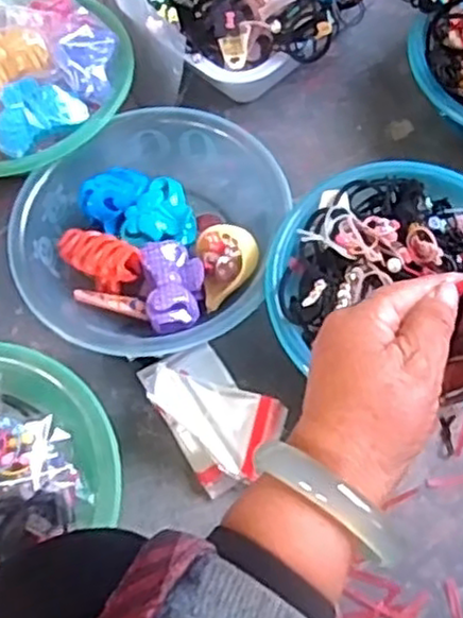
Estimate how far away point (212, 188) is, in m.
0.635
